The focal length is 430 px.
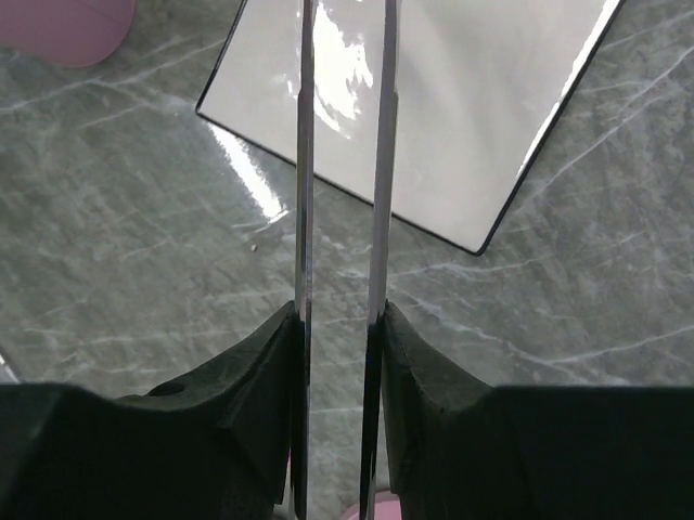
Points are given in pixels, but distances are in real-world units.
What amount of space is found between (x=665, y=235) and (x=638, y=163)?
5.2 cm

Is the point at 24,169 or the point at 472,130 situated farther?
the point at 24,169

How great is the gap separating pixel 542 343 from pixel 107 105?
37.0 centimetres

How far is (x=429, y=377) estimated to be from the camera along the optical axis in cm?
8.2

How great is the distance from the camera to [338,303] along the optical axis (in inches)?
12.73

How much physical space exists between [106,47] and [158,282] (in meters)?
0.18

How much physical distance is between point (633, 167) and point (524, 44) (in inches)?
4.24

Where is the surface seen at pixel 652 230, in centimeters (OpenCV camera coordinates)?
(19.9, -1.8, 28.3)

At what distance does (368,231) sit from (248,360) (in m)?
0.22

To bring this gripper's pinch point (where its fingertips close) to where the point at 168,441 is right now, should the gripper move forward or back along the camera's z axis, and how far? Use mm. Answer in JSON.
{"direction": "back", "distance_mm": 103}

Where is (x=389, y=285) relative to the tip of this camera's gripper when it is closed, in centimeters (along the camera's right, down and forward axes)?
(3.1, 0.2, 16.7)

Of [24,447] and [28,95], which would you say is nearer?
[24,447]

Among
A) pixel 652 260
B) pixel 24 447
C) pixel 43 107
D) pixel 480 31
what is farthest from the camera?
pixel 43 107

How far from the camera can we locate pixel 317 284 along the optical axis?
32.3 cm

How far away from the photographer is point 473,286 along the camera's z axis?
307 mm

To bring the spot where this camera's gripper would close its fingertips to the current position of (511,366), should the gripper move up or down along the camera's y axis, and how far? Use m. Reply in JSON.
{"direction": "down", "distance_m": 0.062}

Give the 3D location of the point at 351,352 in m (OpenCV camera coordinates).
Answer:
(-0.002, 0.073, 0.329)

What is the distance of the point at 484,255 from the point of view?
0.30 metres

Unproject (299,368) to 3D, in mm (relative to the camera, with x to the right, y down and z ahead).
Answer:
(-16, 31, 120)

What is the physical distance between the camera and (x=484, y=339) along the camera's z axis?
312mm

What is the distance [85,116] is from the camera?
32.6 centimetres

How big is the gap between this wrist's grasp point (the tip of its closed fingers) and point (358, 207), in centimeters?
16.8

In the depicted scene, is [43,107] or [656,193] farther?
[43,107]

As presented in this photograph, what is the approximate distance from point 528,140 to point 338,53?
0.13m

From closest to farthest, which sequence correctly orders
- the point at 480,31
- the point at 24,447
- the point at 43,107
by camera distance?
1. the point at 24,447
2. the point at 480,31
3. the point at 43,107

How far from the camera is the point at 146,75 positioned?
12.31 inches

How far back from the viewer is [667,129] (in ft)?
0.89
